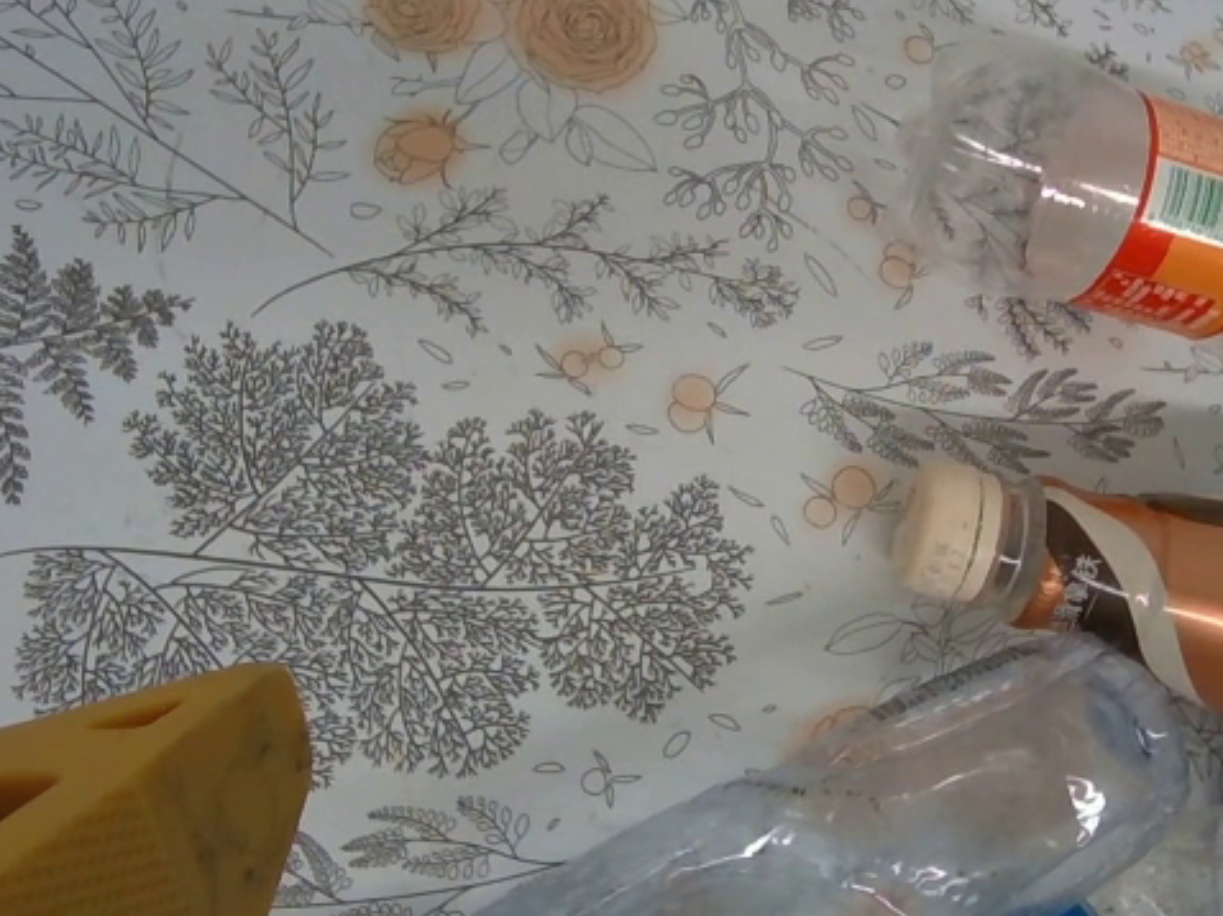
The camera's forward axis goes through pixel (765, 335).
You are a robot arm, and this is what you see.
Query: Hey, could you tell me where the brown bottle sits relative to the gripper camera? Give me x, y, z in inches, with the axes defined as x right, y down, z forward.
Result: (4.0, 2.3, 9.0)
